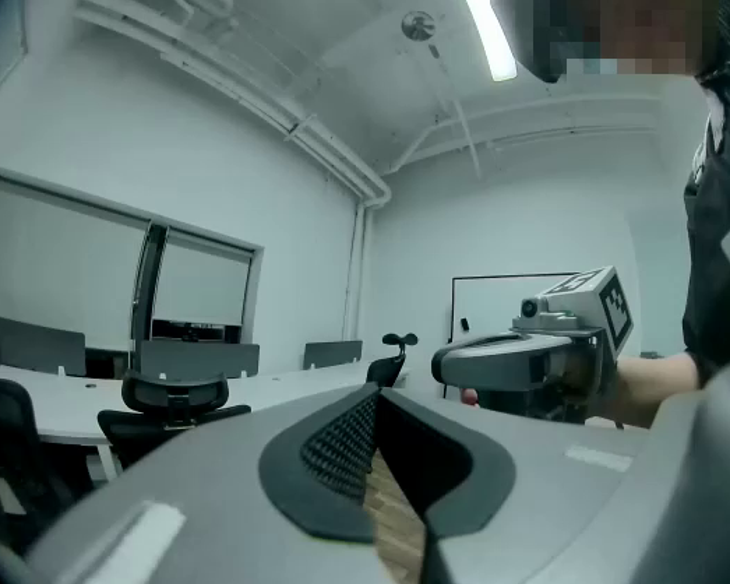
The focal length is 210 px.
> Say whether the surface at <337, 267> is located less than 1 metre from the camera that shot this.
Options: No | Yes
No
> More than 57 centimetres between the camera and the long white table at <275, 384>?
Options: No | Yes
Yes
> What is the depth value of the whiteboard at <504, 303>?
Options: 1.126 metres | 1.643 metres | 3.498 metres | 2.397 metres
1.643 metres
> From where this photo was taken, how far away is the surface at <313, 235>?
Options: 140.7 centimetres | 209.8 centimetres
209.8 centimetres
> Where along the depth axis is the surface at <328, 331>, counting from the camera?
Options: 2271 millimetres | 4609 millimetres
2271 millimetres
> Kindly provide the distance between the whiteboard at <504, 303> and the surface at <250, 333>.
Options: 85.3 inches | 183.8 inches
85.3 inches
